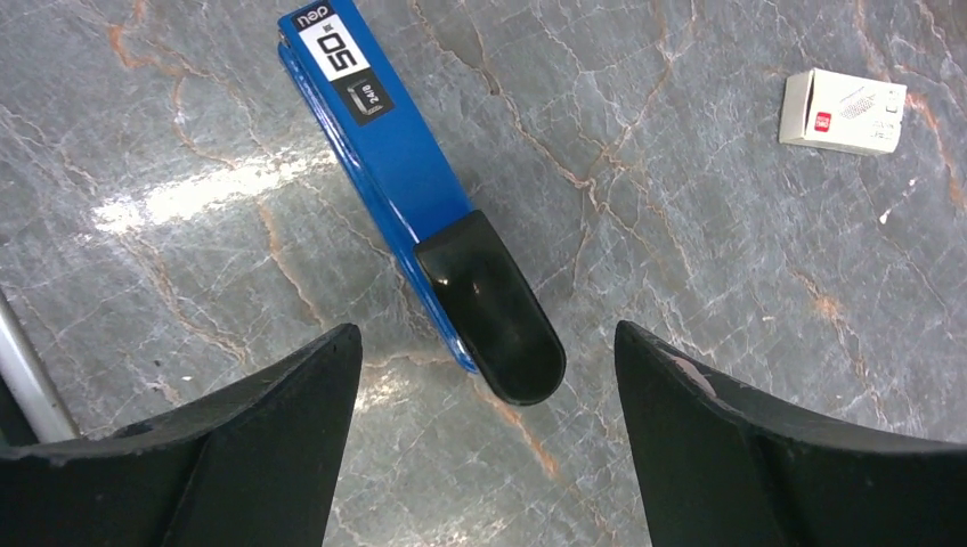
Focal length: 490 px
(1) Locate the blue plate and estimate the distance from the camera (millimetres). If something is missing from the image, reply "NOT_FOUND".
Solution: NOT_FOUND
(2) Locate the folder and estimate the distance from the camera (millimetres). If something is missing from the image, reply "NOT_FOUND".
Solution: NOT_FOUND
